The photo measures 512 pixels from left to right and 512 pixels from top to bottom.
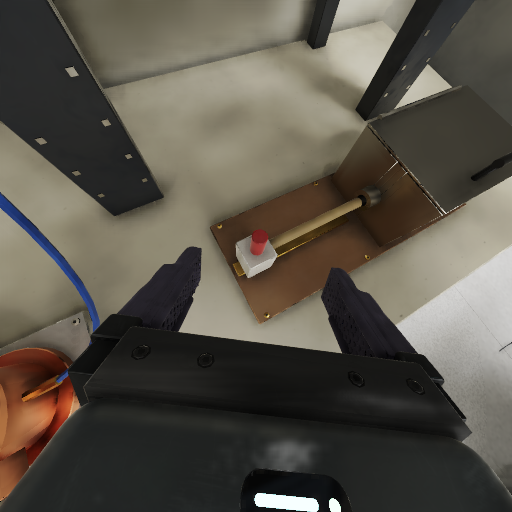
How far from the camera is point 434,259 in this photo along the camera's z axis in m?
0.352

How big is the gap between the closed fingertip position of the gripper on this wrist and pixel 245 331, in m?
0.169

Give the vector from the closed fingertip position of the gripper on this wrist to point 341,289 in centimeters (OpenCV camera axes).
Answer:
(4.6, 0.7, -2.9)

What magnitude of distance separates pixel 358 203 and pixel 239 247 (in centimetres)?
18.7

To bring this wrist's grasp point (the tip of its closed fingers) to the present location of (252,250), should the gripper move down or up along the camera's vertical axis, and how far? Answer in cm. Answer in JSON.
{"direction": "up", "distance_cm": 2.0}

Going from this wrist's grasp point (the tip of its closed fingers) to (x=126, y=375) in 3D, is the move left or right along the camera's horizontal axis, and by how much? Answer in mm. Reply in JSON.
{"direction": "left", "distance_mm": 38}

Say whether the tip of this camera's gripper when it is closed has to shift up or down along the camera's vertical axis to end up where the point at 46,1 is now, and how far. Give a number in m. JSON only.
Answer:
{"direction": "up", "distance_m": 0.180}

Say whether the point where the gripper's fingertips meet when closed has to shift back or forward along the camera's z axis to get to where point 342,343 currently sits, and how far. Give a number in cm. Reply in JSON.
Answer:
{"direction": "back", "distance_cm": 3.9}

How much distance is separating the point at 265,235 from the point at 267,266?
7.9cm

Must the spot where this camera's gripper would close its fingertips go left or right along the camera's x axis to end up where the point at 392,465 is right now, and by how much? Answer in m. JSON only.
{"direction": "right", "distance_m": 0.021}

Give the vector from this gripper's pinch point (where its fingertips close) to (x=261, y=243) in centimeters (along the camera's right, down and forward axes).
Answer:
(0.0, -2.7, 6.0)

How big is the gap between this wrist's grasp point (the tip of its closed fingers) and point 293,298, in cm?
16.3

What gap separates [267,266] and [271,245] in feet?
0.132

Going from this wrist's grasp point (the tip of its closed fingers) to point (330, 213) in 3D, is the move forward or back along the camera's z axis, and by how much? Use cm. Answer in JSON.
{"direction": "forward", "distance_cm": 13.1}

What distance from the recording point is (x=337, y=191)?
0.365m

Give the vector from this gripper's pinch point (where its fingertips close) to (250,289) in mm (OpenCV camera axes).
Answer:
(-14, 36, 146)

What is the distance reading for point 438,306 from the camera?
1275mm

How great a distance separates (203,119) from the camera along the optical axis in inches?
15.84

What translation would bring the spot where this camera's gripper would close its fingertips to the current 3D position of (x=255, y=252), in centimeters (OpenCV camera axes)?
(-0.7, -1.8, 8.6)

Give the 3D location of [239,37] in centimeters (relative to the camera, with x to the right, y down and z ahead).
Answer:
(-3.7, -48.8, 45.1)
